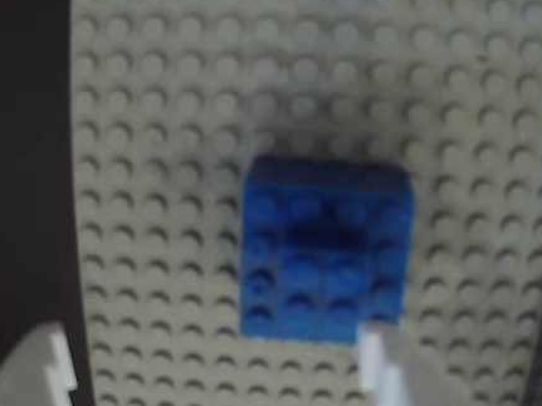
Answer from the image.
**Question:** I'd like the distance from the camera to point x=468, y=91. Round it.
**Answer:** 6 inches

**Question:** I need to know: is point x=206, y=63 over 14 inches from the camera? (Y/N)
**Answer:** N

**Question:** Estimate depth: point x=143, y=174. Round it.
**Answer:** 6 inches

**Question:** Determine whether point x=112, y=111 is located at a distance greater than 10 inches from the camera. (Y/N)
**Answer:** N

